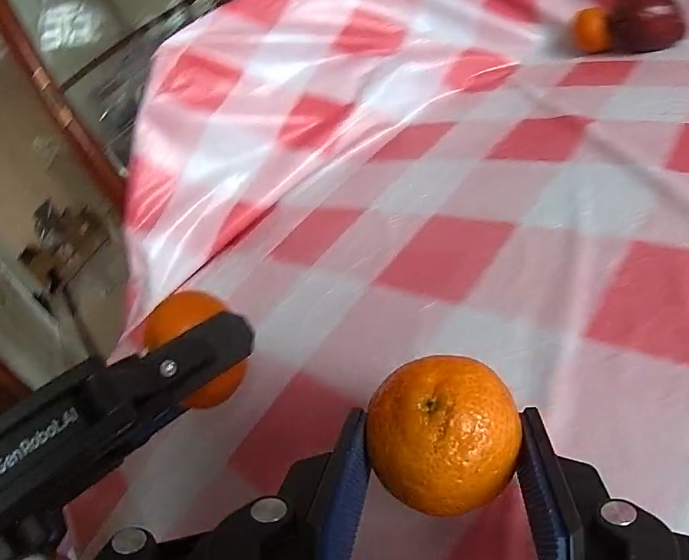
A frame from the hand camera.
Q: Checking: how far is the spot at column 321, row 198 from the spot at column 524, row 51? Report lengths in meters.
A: 0.237 m
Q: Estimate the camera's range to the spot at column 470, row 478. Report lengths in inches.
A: 3.7 in
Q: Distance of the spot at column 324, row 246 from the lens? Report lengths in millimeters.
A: 293 mm
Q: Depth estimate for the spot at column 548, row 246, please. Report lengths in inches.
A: 7.5 in
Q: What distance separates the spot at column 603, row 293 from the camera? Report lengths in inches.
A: 6.2 in
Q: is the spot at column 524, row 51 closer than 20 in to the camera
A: yes
